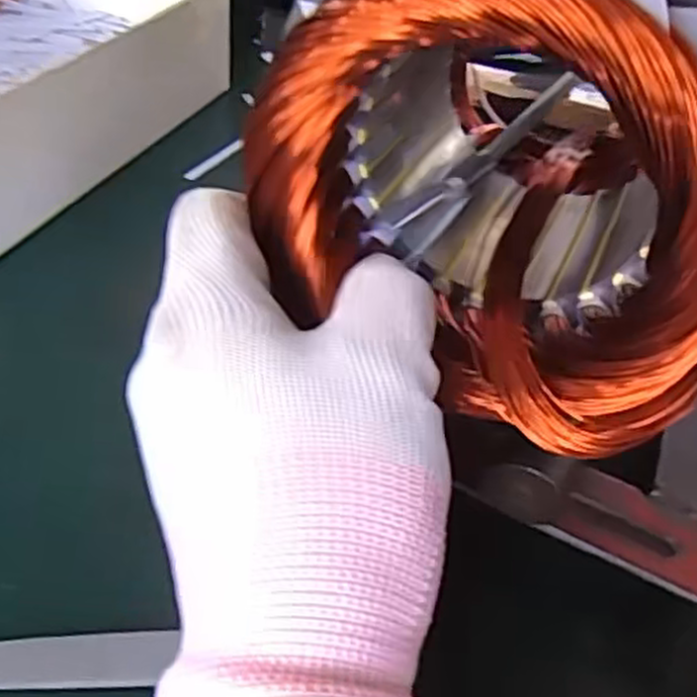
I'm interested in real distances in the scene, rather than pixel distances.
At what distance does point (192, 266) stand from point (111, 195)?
0.746 ft

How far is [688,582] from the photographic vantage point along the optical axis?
234 millimetres

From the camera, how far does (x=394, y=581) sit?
0.162m

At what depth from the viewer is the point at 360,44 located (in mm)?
164

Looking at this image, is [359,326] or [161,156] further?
[161,156]

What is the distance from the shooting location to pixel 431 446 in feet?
0.562

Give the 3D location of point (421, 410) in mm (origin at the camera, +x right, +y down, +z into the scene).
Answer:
(16, 13, 174)

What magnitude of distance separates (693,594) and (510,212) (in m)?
0.121

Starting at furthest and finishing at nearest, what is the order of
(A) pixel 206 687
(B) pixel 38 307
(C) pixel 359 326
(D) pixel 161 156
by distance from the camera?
(D) pixel 161 156 > (B) pixel 38 307 > (C) pixel 359 326 > (A) pixel 206 687

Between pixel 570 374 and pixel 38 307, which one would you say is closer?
pixel 570 374

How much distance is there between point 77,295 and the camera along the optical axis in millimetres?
343

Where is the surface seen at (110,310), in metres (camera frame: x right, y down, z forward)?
(-0.111, -0.018, 0.345)

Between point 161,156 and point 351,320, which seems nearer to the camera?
point 351,320

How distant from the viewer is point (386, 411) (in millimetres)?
171

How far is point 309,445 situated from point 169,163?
11.77 inches

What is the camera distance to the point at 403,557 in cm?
16.4

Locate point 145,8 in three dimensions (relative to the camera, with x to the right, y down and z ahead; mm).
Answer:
(-139, -231, 485)

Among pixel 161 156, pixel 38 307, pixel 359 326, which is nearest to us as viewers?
pixel 359 326

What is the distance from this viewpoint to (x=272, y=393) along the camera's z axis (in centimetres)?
16.9

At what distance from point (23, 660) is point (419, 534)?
5.15 inches

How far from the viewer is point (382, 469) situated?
0.541ft
